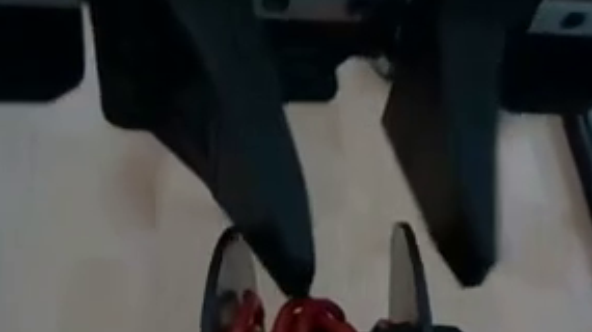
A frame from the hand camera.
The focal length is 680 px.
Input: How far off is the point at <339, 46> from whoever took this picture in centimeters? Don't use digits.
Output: Eighteen centimetres.
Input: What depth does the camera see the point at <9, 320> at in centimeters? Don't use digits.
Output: Thirty-seven centimetres.
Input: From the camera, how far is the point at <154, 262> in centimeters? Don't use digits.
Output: Forty-two centimetres.
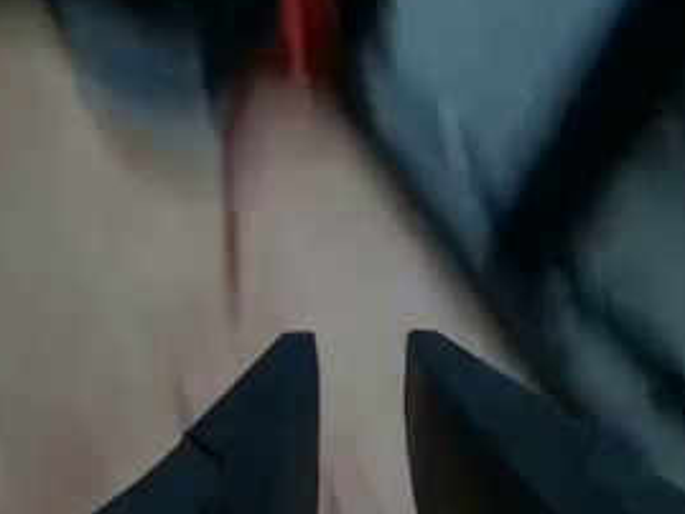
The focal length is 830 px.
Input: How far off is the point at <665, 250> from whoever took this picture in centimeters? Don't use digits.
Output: Two hundred centimetres.
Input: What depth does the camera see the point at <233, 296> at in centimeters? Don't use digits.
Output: Forty-nine centimetres.
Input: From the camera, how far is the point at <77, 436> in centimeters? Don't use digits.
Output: Forty centimetres.
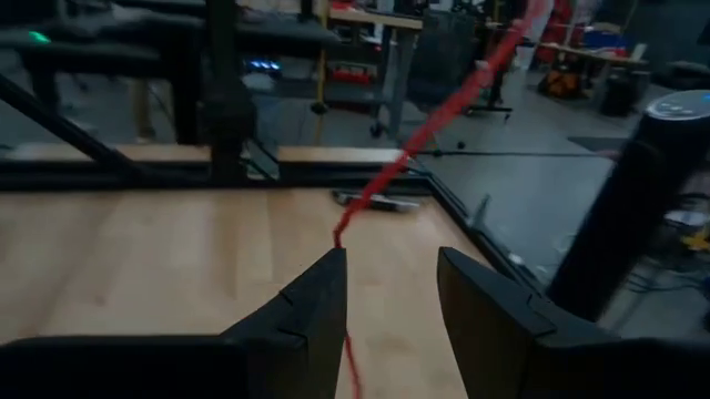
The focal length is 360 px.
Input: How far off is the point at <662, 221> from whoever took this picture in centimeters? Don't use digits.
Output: Seventy-eight centimetres.
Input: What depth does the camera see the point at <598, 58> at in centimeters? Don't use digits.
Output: Four hundred forty-nine centimetres.
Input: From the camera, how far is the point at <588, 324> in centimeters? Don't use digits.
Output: Six centimetres.
